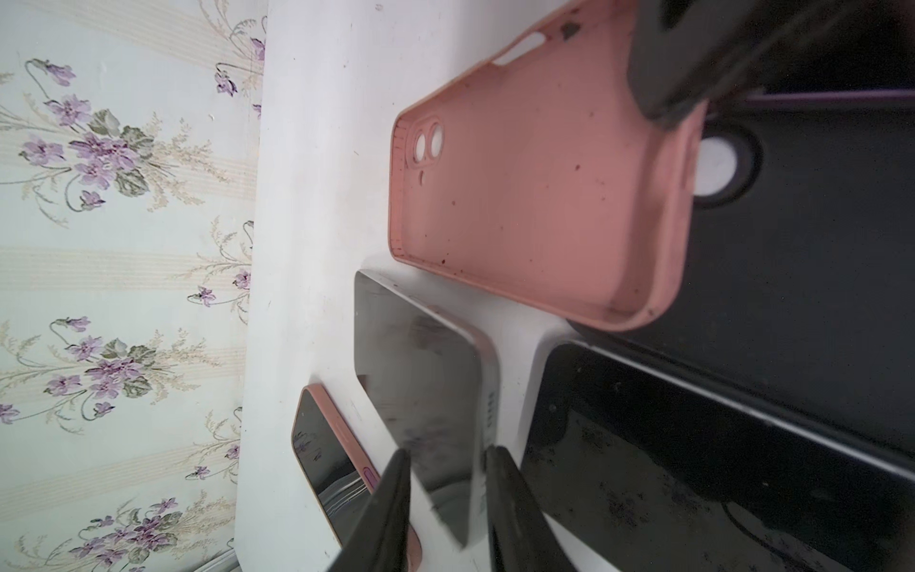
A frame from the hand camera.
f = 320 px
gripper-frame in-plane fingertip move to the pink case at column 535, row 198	right by 3 cm, up by 6 cm
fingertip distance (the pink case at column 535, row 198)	8 cm
